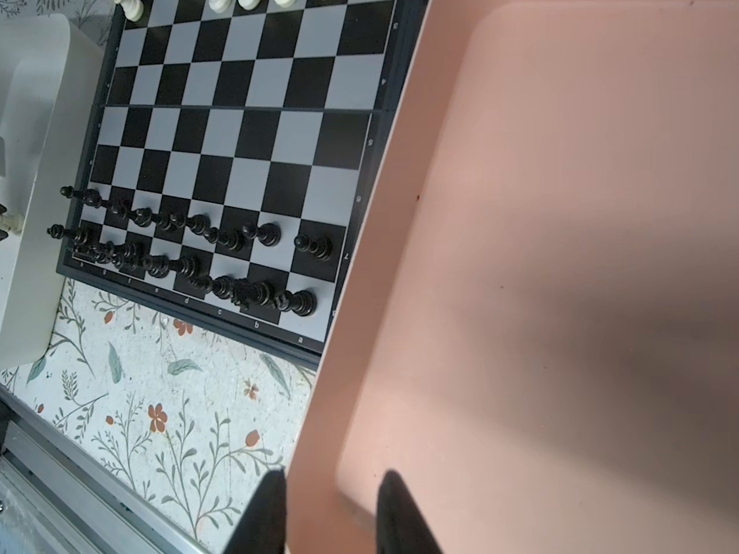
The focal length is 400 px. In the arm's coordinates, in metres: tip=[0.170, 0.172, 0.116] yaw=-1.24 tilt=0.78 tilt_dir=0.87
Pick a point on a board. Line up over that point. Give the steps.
Board: pixel (241, 117)
Where the gripper would land: (428, 419)
Gap right in the image: about -0.099 m
Gap up in the image: about 0.157 m
Image right, in the arm's axes = (cos(yaw), sin(yaw)) = (cos(-1.24), sin(-1.24)) = (0.325, -0.946)
Image up, in the arm's axes = (-sin(yaw), cos(yaw)) = (0.946, 0.325)
Move = gap right * image right + gap up * image up = -0.099 * (0.325, -0.946) + 0.157 * (0.946, 0.325) = (0.116, 0.145) m
Target = tip + move = (0.170, 0.172) + (0.116, 0.145) = (0.286, 0.317) m
Distance to move = sqrt(0.116^2 + 0.145^2) = 0.186 m
Already lined up (within 0.02 m)? 0.186 >= 0.02, so no
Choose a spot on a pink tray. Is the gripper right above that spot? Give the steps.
Pink tray: pixel (620, 361)
Where the gripper would land: (428, 419)
Gap right in the image: about 0.078 m
Gap up in the image: about 0.026 m
Image right, in the arm's axes = (cos(yaw), sin(yaw)) = (cos(-1.24), sin(-1.24)) = (0.325, -0.946)
Image up, in the arm's axes = (-sin(yaw), cos(yaw)) = (0.946, 0.325)
Move = gap right * image right + gap up * image up = 0.078 * (0.325, -0.946) + 0.026 * (0.946, 0.325) = (0.050, -0.065) m
Target = tip + move = (0.170, 0.172) + (0.050, -0.065) = (0.220, 0.107) m
Distance to move = sqrt(0.050^2 + (-0.065)^2) = 0.082 m
Lined up (within 0.02 m)? 0.082 >= 0.02, so no
